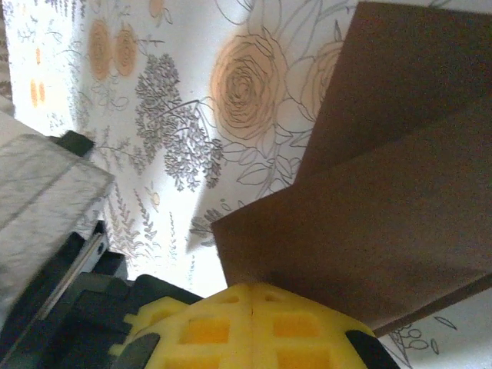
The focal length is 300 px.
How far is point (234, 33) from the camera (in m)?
0.115
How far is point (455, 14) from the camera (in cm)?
6.5
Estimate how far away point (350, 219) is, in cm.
7.0
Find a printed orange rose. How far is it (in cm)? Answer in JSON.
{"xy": [248, 77], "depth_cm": 11.3}
